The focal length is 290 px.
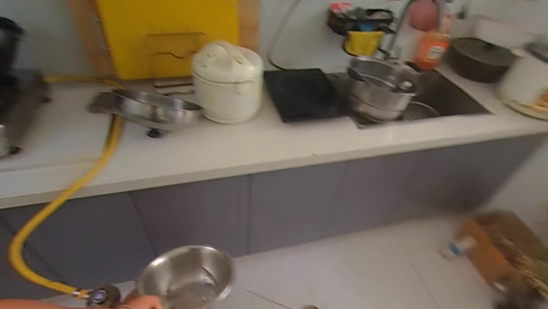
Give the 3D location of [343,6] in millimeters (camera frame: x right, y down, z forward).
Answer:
(308, -660, 1287)

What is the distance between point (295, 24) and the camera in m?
1.25

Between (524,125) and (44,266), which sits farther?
(524,125)

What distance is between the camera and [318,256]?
1.53 m

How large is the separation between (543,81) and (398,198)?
0.81 metres

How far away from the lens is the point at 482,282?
4.889 feet

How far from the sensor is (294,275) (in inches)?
57.54

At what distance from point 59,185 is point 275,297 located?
1033 mm

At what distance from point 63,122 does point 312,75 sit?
968 millimetres

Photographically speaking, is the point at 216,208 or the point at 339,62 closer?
the point at 216,208

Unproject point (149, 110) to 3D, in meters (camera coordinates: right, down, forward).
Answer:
(-0.352, -0.124, 0.820)

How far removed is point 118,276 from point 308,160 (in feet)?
2.60

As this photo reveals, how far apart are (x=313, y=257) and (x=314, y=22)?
3.793 ft

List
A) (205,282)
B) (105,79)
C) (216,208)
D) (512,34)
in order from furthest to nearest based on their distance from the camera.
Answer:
(512,34) > (216,208) > (105,79) > (205,282)

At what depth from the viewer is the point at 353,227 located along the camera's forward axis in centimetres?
161.6

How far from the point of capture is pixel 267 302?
1374 mm

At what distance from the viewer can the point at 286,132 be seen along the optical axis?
109.6 cm

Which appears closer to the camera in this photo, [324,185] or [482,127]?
[482,127]

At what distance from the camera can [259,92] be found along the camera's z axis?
1.02 meters

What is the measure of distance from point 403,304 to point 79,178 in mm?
1576

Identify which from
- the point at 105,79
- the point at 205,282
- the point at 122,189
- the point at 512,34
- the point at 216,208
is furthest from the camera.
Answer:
the point at 512,34

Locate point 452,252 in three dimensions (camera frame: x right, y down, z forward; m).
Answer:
(0.977, 0.538, 1.584)

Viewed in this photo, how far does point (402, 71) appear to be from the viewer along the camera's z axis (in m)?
1.21
